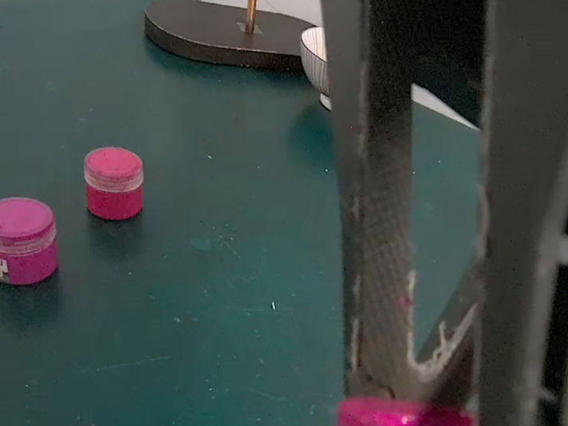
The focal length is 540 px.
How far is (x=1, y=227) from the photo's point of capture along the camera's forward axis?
1.067 ft

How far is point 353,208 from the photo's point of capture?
0.084 meters

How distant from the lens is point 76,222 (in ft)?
1.282

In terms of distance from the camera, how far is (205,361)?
0.313 meters

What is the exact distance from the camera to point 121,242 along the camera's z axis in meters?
0.381

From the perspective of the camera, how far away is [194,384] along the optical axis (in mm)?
301

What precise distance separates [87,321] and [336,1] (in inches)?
10.81

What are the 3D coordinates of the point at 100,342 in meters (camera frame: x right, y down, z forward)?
(-0.093, 0.066, 0.316)

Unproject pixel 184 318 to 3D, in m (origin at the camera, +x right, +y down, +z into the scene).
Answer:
(-0.054, 0.059, 0.337)

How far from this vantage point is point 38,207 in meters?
0.342

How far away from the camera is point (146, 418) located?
28.2 centimetres

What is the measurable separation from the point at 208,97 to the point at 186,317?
0.889 feet

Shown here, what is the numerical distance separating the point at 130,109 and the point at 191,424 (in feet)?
0.998

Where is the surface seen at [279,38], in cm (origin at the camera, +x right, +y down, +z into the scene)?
(0.3, -18.8, 66.6)

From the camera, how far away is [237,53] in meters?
0.619
